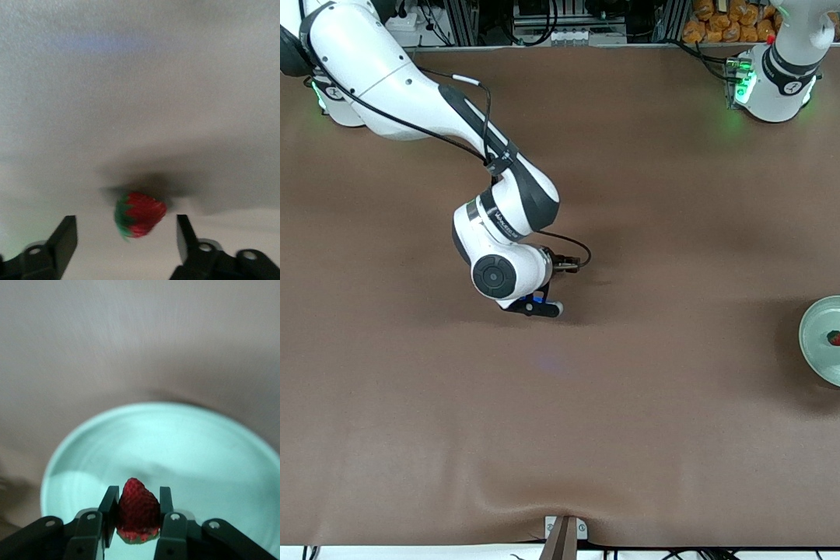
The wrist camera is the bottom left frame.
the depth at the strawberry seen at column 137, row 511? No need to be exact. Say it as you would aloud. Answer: Fourteen centimetres.
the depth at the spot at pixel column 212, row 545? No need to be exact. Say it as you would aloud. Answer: Ten centimetres.
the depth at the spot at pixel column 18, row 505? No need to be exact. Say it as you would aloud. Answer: Twenty-three centimetres.
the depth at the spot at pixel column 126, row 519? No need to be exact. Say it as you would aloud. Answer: Fourteen centimetres.
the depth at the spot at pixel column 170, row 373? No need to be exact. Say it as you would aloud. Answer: Sixteen centimetres.
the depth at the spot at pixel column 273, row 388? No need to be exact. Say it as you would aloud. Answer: Fifteen centimetres.
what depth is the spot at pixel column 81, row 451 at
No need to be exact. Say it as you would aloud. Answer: Seventeen centimetres.
